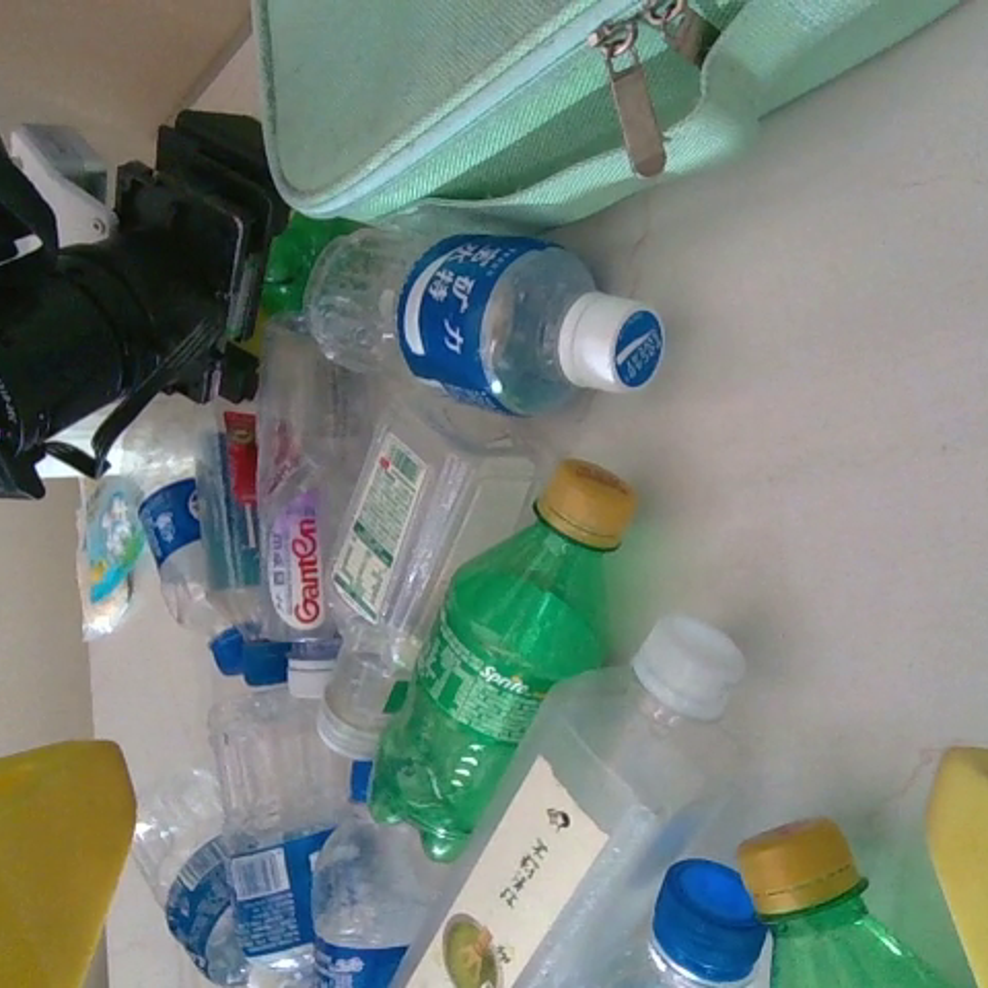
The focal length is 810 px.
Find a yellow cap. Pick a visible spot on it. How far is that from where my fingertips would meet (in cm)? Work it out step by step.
Where the fingertips would meet: pixel (530, 783), depth ≈ 9.4 cm
Yellow cap: pixel (589, 505), depth ≈ 25.9 cm
Forward = object depth - fingertip depth = 25.9 - 9.4 = 16.5 cm
Right of the fingertips ≈ 2.1 cm
Down from the fingertips ≈ -3.0 cm
Distance = sqrt(forward^2 + right^2 + down^2) = sqrt(16.5^2 + 2.1^2 + (-3.0)^2) = 16.9 cm
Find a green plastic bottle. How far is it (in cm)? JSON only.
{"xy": [519, 626], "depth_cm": 26.6}
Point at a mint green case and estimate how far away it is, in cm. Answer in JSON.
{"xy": [455, 103], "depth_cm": 23.4}
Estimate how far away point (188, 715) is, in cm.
56.6
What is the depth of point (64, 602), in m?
0.754
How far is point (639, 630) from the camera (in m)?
0.296
